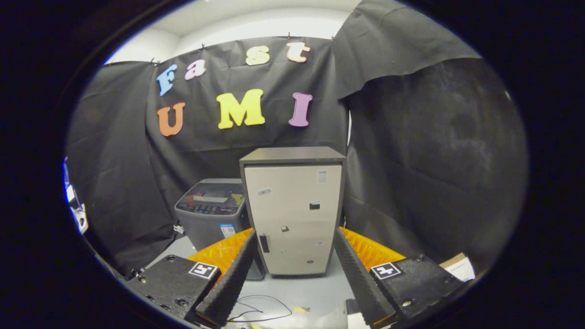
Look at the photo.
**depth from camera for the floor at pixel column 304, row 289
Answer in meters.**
0.701 meters

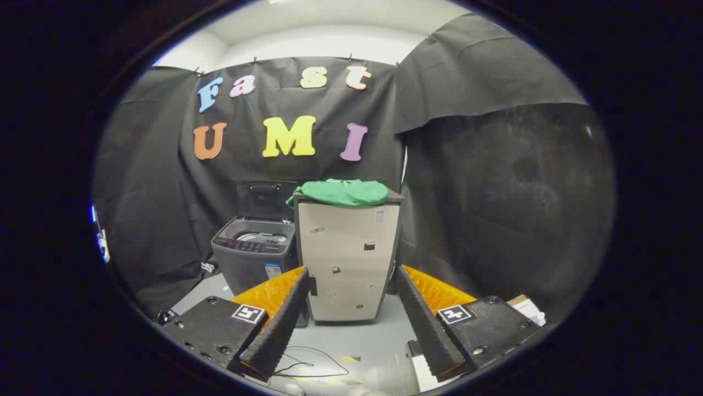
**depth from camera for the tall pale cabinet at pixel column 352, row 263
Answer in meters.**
0.681 meters

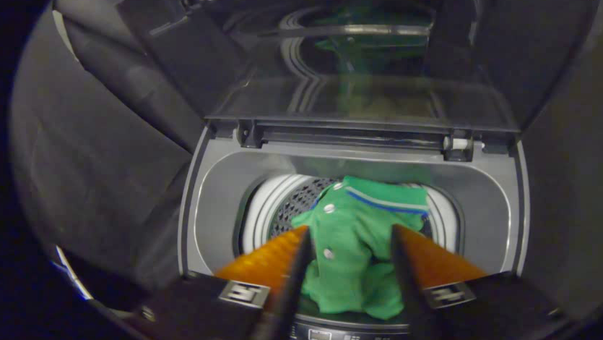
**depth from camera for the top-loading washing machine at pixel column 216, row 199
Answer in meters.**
0.293 meters

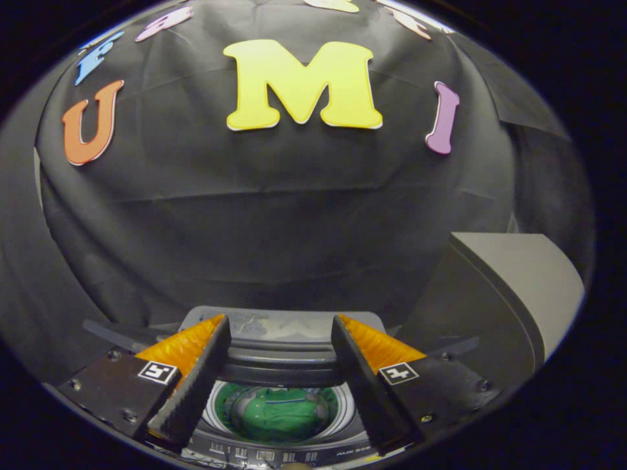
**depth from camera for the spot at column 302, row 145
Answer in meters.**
0.448 meters

